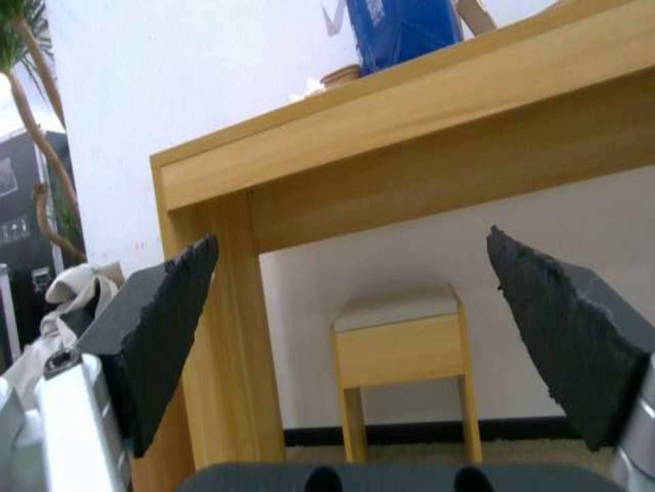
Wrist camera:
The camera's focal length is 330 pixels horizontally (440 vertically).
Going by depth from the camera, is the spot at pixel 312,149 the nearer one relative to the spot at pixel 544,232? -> yes
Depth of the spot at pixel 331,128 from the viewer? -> 65.3cm
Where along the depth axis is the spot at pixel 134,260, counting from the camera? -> 139.7cm
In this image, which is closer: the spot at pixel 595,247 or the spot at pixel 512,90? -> the spot at pixel 512,90
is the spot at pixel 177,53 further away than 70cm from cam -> yes
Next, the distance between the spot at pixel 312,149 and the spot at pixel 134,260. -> 109.0cm
